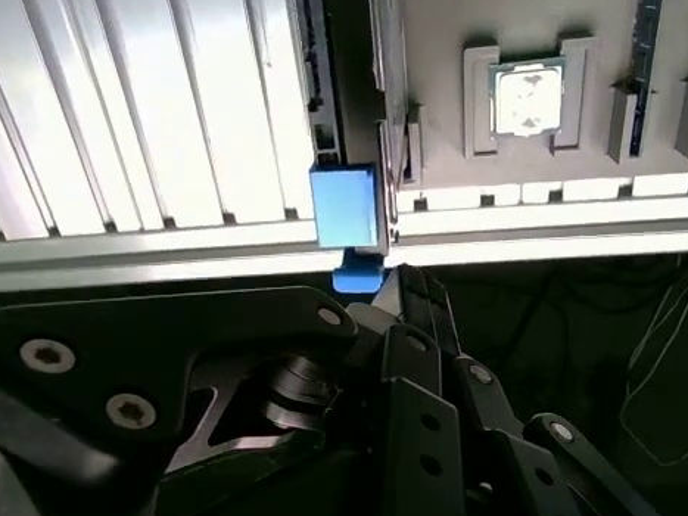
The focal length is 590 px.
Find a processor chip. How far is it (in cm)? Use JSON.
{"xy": [525, 89], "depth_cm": 29.3}
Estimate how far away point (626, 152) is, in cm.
29.6
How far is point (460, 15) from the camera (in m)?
0.29
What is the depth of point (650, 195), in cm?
33.8
